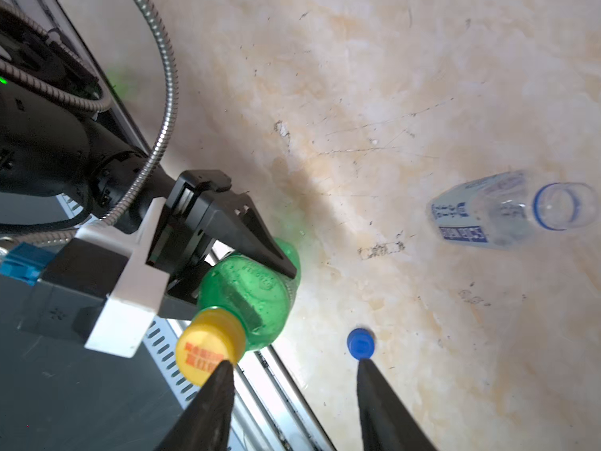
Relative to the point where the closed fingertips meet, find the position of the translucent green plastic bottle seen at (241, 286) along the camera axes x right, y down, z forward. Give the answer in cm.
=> -3.5, -1.5, 7.6
